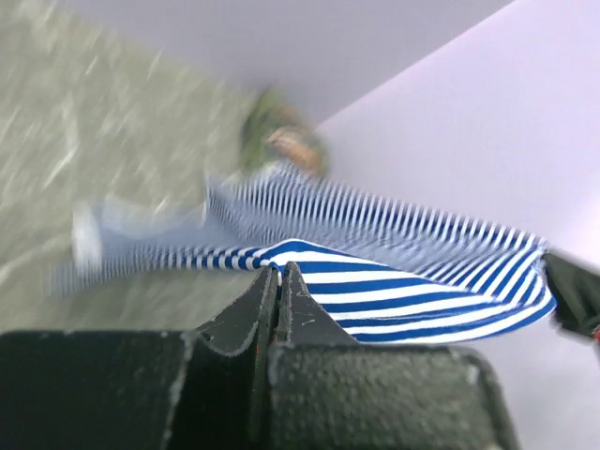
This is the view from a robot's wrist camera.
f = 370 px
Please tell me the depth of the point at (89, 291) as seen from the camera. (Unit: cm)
47.1 centimetres
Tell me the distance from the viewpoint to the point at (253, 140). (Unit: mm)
806 millimetres
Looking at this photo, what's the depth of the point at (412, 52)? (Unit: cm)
86.6 centimetres
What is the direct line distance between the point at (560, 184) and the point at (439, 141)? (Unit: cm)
26.3 centimetres
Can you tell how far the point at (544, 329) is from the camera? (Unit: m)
0.657 metres
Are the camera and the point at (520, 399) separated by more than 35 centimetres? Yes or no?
yes
